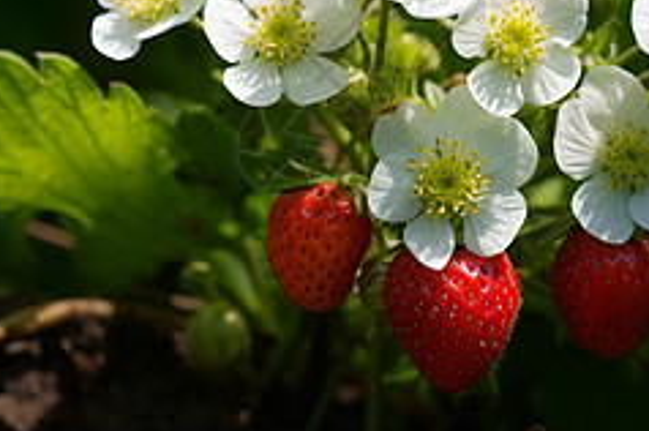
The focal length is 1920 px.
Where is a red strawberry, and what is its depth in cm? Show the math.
Location: (451, 315)
Edges: (407, 249), (470, 385)
Apparent size = √((470 − 407)² + (385 − 249)²) = 150 px
True size ≈ 2.3 cm
Depth = focal length × true size ÷ apparent size = 1920 × 2.3 ÷ 150 = 29.4 cm
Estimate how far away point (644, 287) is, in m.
0.300
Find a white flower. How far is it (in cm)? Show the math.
Location: (451, 175)
Edges: (374, 124), (522, 225)
Apparent size = √((522 − 374)² + (225 − 124)²) = 179 px
True size ≈ 2.7 cm
Depth = focal length × true size ÷ apparent size = 1920 × 2.7 ÷ 179 = 29.0 cm
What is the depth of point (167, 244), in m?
0.346
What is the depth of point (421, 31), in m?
0.331
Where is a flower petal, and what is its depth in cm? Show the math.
Location: (576, 140)
Edges: (571, 102), (579, 178)
Apparent size = √((579 − 571)² + (178 − 102)²) = 76 px
True size ≈ 1.2 cm
Depth = focal length × true size ÷ apparent size = 1920 × 1.2 ÷ 76 = 30.3 cm
